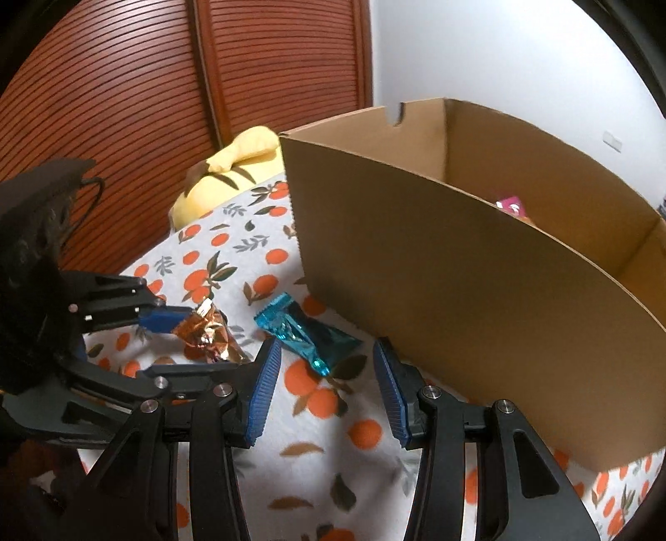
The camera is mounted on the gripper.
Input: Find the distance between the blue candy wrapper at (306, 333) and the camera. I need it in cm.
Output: 15.8 cm
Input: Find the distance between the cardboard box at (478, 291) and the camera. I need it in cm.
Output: 8.1 cm
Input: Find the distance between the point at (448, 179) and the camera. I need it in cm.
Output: 27.6 cm
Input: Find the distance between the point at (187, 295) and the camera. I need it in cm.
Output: 20.7 cm
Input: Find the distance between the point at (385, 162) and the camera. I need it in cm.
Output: 7.7 cm
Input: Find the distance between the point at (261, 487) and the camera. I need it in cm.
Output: 10.5 cm
